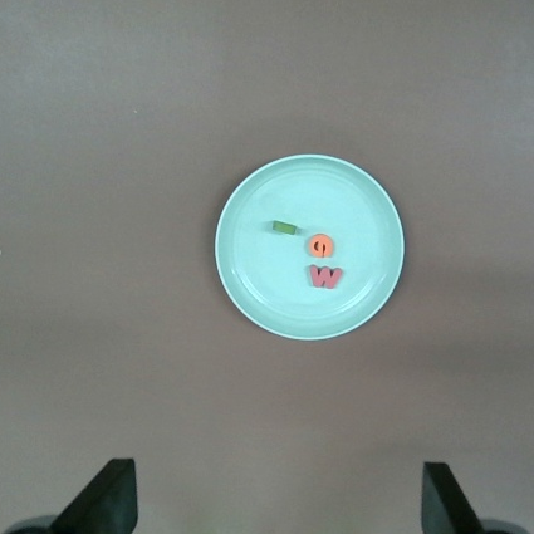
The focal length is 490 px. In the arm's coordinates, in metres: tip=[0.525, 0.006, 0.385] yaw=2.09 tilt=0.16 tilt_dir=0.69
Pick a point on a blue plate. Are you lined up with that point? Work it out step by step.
Blue plate: at (319, 194)
Going straight down, the gripper lands at: (292, 256)
Gap right in the picture: about 0.030 m
Gap up in the picture: about 0.068 m
Picture right, in the arm's axes = (cos(yaw), sin(yaw)) = (cos(2.09), sin(2.09)) = (-0.496, 0.868)
Picture up, in the arm's axes = (-sin(yaw), cos(yaw)) = (-0.868, -0.496)
Move = gap right * picture right + gap up * picture up = 0.030 * (-0.496, 0.868) + 0.068 * (-0.868, -0.496) = (-0.074, -0.008) m
New position = tip + move = (0.525, 0.006) + (-0.074, -0.008) = (0.451, -0.002) m
Length of the move = sqrt((-0.074)^2 + (-0.008)^2) = 0.074 m
Lined up (within 0.02 m)? 0.074 >= 0.02, so no
